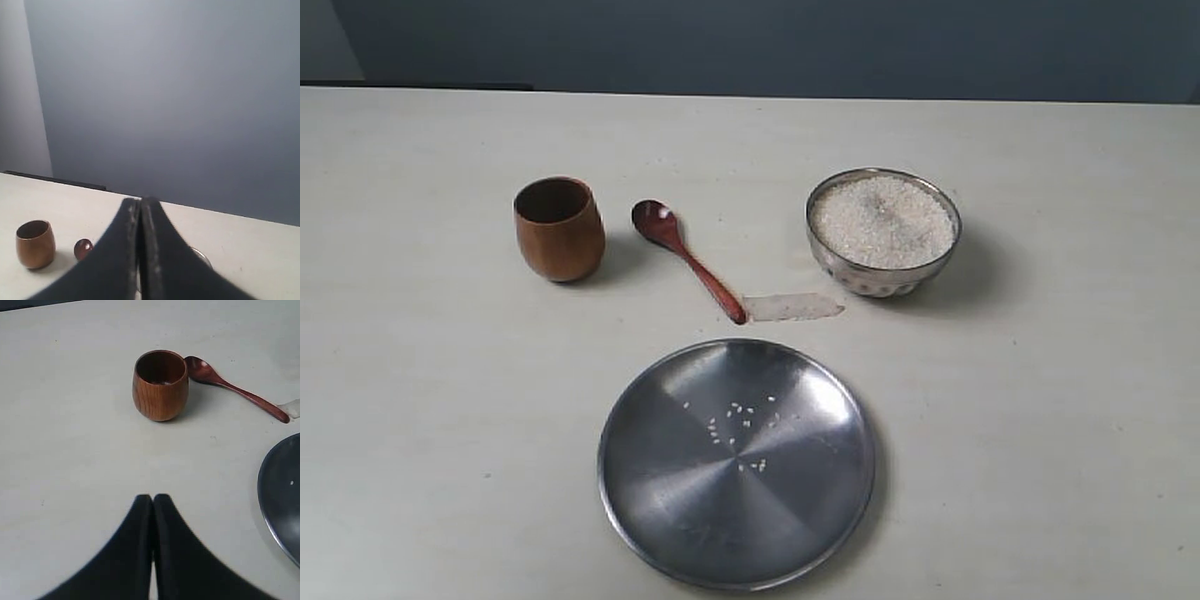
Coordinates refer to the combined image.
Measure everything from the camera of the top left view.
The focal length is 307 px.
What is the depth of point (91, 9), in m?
1.062
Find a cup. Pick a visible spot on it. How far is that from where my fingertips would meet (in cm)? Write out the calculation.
Where the fingertips would meet: at (141, 218), depth ≈ 12.0 cm
Cup: at (35, 244), depth ≈ 59.7 cm
Ahead = object depth - fingertip depth = 59.7 - 12.0 = 47.7 cm
Right of the fingertips ≈ -20.6 cm
Down from the fingertips ≈ 17.4 cm
Distance = √(ahead² + right² + down²) = √(47.7² + (-20.6)² + 17.4²) = 54.8 cm
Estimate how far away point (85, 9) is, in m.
1.072
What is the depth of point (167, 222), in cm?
9.6
